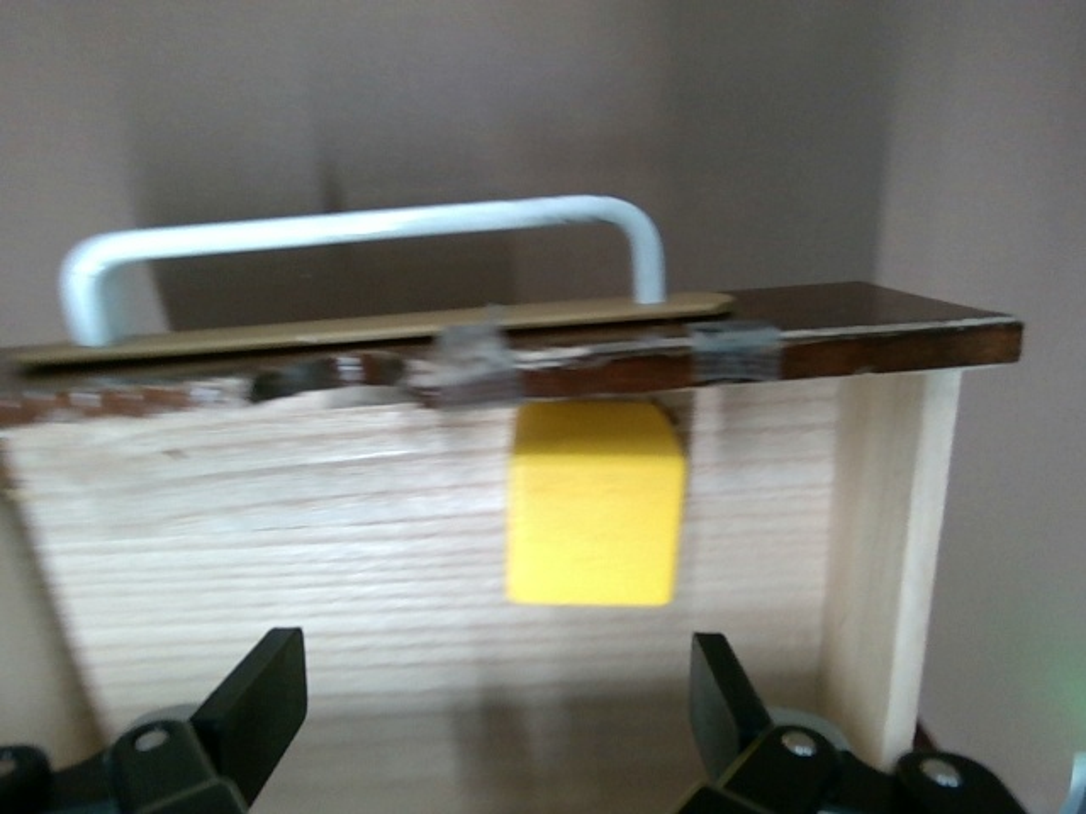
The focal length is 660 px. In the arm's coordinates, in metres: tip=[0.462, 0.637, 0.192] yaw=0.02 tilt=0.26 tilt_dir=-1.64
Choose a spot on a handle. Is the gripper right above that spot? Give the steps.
Handle: at (92, 312)
Spot straight below the gripper: (511, 573)
Offset right in the picture ≈ -0.118 m
Offset up in the picture ≈ 0.075 m
Picture right, in the arm's axes = (cos(yaw), sin(yaw)) = (cos(0.02), sin(0.02)) = (1.000, 0.020)
Picture up, in the arm's axes = (-sin(yaw), cos(yaw)) = (-0.020, 1.000)
Move = offset right × picture right + offset up × picture up = -0.118 × (1.000, 0.020) + 0.075 × (-0.020, 1.000) = (-0.119, 0.073) m
Goal = tip + move = (0.462, 0.637) + (-0.119, 0.073) = (0.343, 0.710) m
Length of the move = √((-0.119)² + 0.073²) = 0.140 m
Lined up (within 0.02 m)? 0.140 ≥ 0.02, so no
